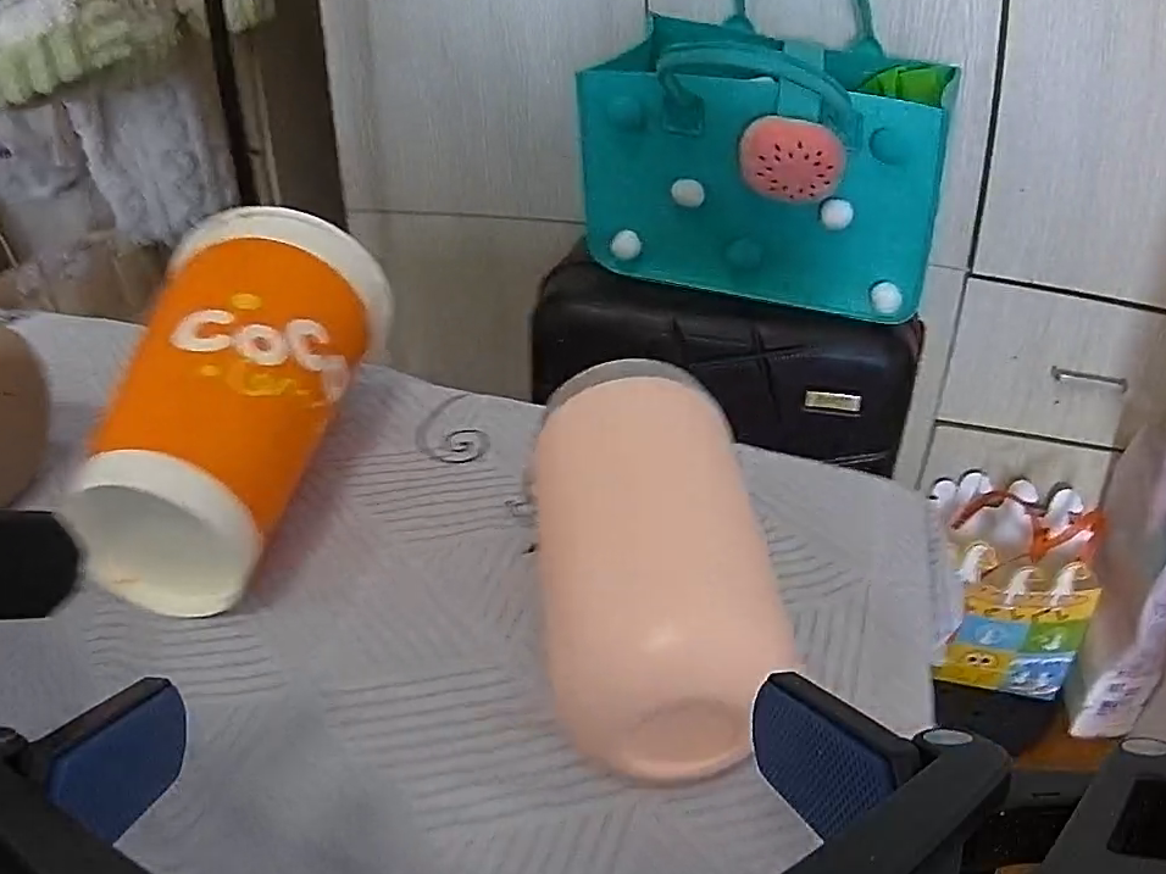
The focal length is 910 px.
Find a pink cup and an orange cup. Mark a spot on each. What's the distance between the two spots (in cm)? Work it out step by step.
Pink cup: pixel (668, 629), depth ≈ 19.3 cm
Orange cup: pixel (268, 315), depth ≈ 28.6 cm
Difference across the image ≈ 13.8 cm
Depth difference = 28.6 - 19.3 = 9.3 cm
Distance = sqrt(difference across the image^2 + depth difference^2) = sqrt(13.8^2 + 9.3^2) = 16.6 cm
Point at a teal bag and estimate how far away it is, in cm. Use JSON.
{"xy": [756, 167], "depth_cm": 61.8}
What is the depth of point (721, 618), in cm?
19.1
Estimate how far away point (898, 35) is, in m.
0.708
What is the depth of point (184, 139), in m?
1.013
